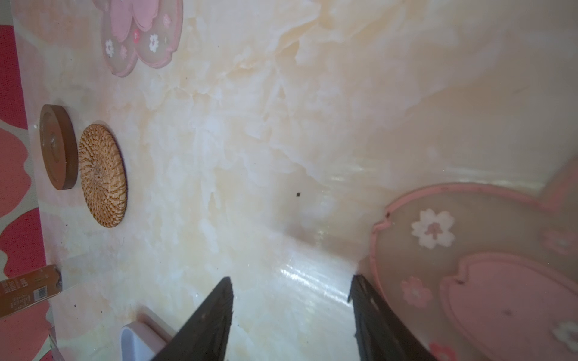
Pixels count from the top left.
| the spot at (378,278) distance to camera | 9.1 cm |
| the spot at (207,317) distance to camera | 6.8 cm |
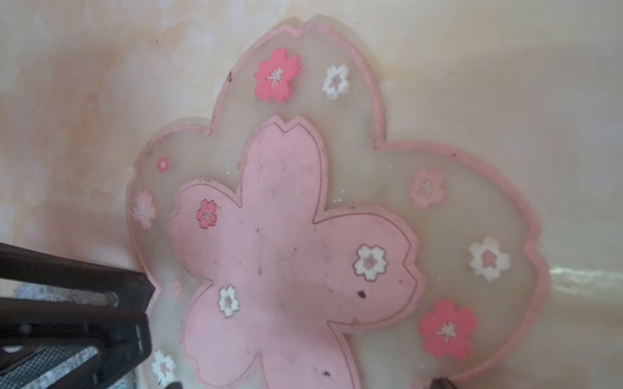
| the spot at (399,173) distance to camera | 10.3 cm |
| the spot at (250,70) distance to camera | 12.8 cm |
